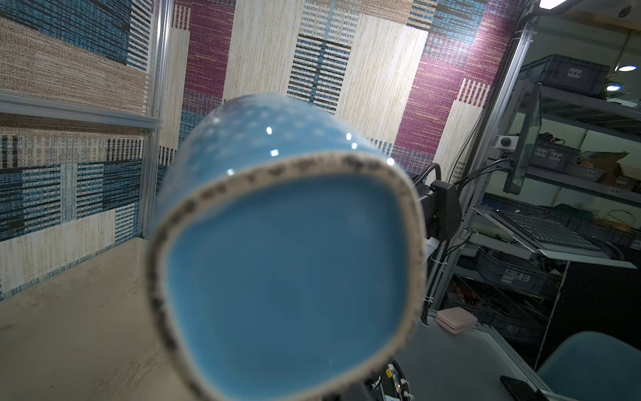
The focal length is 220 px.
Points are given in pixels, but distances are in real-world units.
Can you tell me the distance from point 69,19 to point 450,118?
0.971 m

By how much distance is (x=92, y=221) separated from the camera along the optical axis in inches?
25.25

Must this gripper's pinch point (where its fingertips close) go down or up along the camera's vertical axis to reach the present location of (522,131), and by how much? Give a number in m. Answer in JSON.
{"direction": "up", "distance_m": 0.181}

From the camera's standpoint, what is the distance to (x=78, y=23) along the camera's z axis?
494 mm

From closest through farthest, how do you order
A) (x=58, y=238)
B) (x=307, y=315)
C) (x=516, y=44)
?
(x=307, y=315) < (x=58, y=238) < (x=516, y=44)

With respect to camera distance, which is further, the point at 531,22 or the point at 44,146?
the point at 531,22

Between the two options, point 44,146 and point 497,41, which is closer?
point 44,146

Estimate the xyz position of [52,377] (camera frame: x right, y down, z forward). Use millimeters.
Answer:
(-411, 279, 362)

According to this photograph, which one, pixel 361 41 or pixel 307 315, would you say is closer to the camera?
pixel 307 315

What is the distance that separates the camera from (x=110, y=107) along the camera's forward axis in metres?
0.607

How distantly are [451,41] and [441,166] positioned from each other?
1.090ft

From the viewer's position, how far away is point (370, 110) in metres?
0.686

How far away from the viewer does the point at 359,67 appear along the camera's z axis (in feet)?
2.179

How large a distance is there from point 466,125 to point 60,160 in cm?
108.6

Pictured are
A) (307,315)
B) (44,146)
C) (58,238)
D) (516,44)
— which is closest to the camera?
(307,315)

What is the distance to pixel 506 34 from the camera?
2.060ft

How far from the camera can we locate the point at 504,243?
2.247 feet

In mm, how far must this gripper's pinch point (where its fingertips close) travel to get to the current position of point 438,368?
692

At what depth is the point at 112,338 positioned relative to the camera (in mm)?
443

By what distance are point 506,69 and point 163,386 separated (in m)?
1.056

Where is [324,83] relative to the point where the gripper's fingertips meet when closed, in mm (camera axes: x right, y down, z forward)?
(50, -362, 586)

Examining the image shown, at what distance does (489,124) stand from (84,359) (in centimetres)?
106.5

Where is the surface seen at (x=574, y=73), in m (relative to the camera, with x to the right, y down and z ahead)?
(1.860, -0.779, 1.565)

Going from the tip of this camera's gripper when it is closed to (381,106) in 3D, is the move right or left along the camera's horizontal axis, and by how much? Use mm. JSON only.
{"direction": "right", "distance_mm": 226}

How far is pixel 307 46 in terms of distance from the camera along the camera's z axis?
2.178ft

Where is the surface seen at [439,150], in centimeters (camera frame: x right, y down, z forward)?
(41.1, -12.7, 70.0)

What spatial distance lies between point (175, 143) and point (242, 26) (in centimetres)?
41.2
